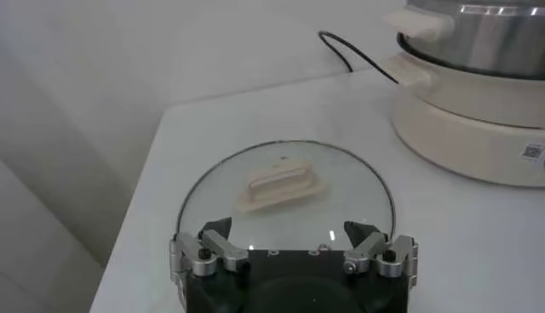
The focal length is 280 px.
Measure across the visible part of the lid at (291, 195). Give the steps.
Physical size ≈ 28.2 cm
Endpoints: (187, 195), (390, 195)
Size in pixels = 390 − 187 = 203 px
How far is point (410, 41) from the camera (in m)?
0.356
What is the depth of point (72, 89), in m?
0.603
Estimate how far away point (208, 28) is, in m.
0.580
